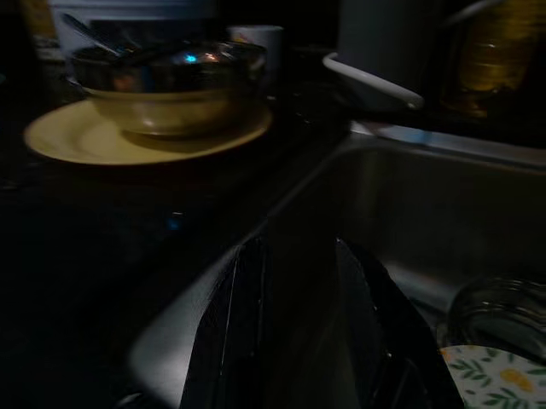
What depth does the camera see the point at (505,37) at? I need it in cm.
about 38cm
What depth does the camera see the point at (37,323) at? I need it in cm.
about 14cm
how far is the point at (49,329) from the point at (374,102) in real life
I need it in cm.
about 37cm
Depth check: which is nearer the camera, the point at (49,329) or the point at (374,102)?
the point at (49,329)
